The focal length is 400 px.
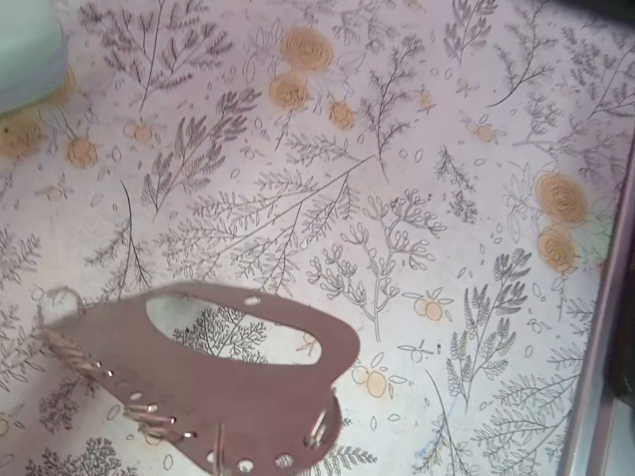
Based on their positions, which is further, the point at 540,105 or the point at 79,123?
the point at 540,105

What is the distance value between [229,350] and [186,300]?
0.113 feet

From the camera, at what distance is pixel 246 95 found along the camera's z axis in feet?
0.903

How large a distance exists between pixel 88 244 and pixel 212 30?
0.561 feet

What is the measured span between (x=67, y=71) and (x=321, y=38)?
0.181 metres

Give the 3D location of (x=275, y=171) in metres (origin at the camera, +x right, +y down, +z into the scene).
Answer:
(-0.029, -0.039, 0.261)

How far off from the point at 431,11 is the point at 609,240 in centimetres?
20.5

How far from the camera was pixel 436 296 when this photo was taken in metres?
0.268

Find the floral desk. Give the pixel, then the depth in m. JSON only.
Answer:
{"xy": [281, 144], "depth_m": 0.271}

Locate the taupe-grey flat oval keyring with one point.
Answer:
(219,388)

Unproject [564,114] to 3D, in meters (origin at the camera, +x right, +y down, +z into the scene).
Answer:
(0.178, -0.085, 0.371)

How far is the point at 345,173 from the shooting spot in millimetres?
279

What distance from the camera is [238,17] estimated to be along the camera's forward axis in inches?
11.79

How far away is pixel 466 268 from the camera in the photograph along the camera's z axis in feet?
0.932

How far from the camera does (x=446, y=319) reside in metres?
0.264

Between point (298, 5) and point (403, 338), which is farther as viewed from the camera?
point (298, 5)

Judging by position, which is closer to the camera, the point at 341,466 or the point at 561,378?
the point at 341,466

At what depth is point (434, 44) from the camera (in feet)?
1.164

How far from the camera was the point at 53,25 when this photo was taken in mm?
200
